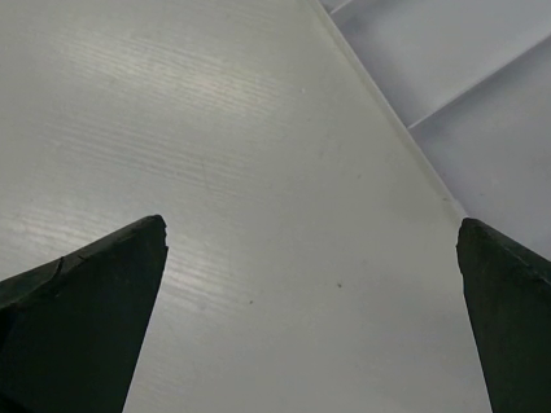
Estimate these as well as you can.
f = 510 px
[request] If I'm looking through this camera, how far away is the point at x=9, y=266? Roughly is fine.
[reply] 15 inches.
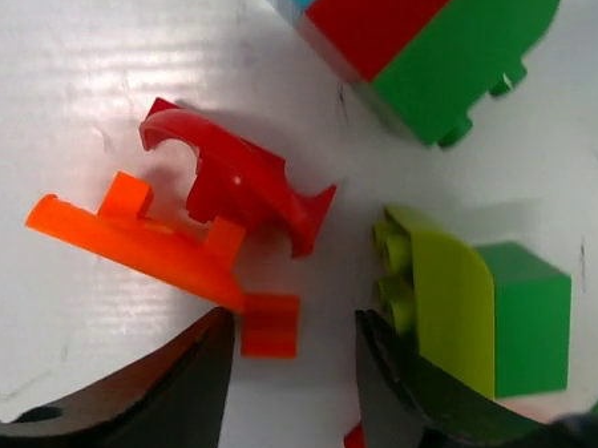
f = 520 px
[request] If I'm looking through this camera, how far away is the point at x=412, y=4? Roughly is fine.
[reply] 4 inches.
